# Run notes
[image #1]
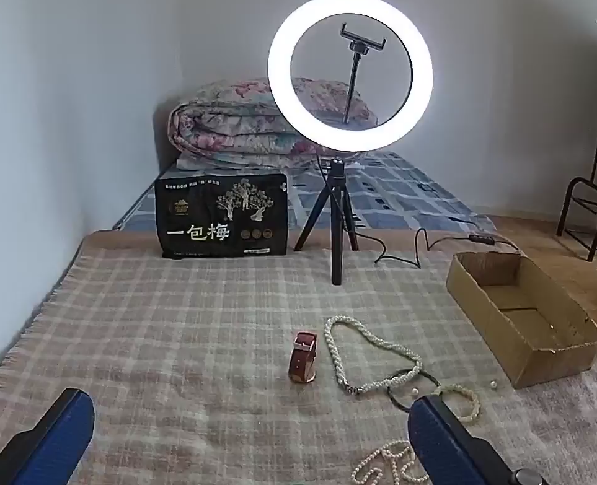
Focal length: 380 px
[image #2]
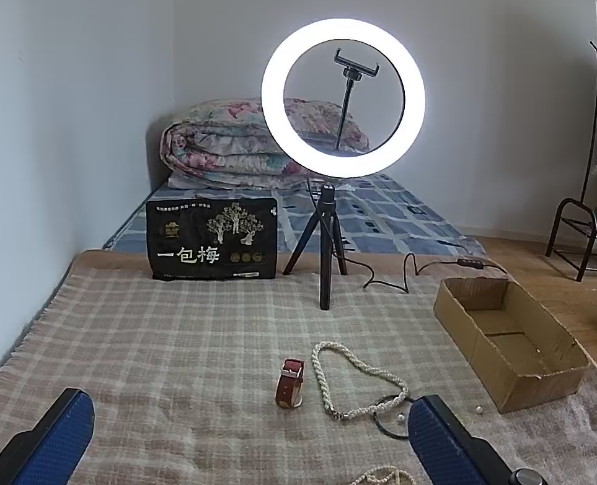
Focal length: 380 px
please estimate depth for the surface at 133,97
Around 1043 millimetres.
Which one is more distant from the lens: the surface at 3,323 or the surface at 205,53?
The surface at 205,53, by depth.
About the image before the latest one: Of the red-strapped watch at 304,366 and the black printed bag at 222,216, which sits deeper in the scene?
That would be the black printed bag.
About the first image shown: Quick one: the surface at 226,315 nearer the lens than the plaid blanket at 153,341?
No.
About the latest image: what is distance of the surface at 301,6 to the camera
Looks like 1572 millimetres.
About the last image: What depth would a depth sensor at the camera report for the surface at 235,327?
About 558 millimetres from the camera.
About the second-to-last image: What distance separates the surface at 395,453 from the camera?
The depth is 333 millimetres.
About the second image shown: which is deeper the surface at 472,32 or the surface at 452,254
The surface at 472,32, I'd say.
